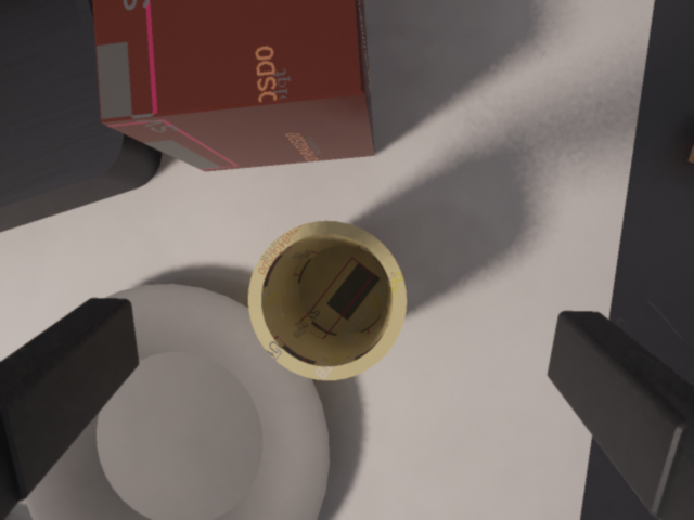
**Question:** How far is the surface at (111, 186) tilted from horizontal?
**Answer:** 90 degrees

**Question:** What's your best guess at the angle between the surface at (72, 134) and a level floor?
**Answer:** 0 degrees

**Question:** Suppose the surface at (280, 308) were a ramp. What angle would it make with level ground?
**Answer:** 89 degrees

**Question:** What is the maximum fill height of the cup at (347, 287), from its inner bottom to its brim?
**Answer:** 52 mm

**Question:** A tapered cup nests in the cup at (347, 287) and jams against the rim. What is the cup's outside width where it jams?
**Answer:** 42 mm

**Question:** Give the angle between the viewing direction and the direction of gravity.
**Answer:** 6 degrees

